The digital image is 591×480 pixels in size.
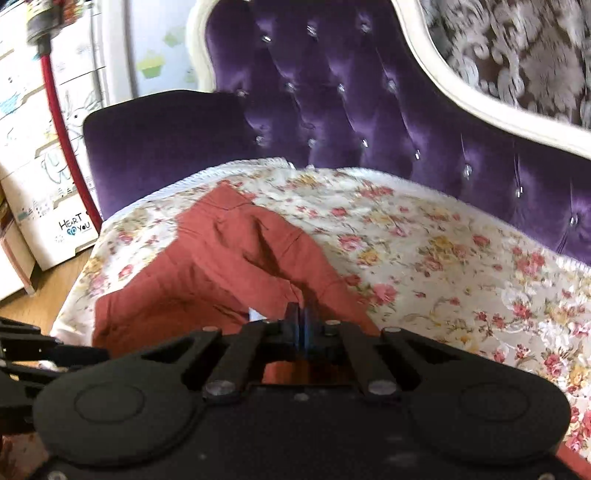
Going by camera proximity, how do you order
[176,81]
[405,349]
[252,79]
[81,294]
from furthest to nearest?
[176,81], [252,79], [81,294], [405,349]

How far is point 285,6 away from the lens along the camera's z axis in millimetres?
400

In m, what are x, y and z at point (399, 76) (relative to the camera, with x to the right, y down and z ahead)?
(0.163, -0.285, 0.392)

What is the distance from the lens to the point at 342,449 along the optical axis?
3.8 cm

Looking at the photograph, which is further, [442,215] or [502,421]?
[442,215]

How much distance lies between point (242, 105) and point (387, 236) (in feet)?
1.360

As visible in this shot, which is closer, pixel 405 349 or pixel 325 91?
pixel 405 349

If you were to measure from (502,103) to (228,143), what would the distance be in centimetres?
50.8

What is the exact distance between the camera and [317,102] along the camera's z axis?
0.480 metres

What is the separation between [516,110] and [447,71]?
13.6 cm

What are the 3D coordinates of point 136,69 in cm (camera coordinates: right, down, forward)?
(-42.7, -44.0, 49.7)

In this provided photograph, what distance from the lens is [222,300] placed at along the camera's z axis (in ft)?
0.680

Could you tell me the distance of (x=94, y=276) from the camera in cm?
24.5

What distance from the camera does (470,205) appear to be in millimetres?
372

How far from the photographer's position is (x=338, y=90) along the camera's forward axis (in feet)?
1.489

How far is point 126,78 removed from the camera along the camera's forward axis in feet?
1.603

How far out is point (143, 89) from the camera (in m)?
0.536

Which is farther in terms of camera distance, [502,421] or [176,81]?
[176,81]

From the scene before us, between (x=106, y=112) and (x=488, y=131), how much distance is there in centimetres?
67.1

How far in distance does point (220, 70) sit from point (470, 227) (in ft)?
1.820

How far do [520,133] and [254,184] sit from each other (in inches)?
16.79

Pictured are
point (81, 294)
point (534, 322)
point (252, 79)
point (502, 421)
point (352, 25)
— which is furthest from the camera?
point (252, 79)

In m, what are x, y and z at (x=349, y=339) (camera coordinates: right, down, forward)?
(0.014, 0.031, 0.083)
